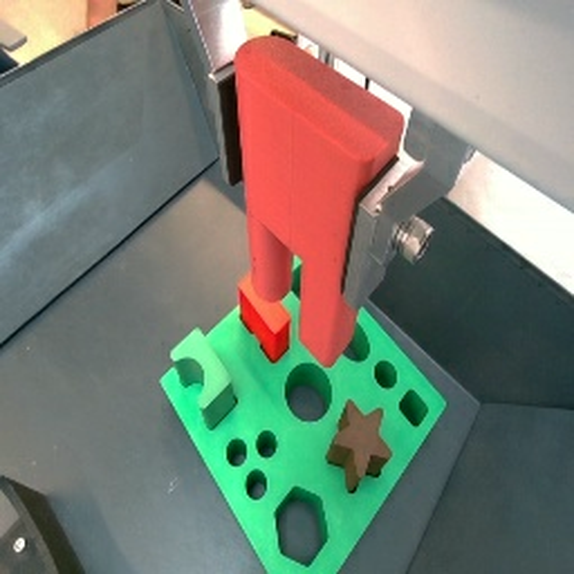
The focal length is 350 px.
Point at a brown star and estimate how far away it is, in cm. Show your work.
Position in the image: (357, 447)
Endpoints: (335, 439), (388, 458)
Size in the image = sqrt((388 - 335)**2 + (458 - 439)**2) = 56 px
True size ~ 4.9 cm
Depth = focal length * true size / size in the image = 350 * 4.9 / 56 = 30.6 cm
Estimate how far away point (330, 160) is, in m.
0.11
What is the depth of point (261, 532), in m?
0.33
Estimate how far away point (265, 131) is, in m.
0.12
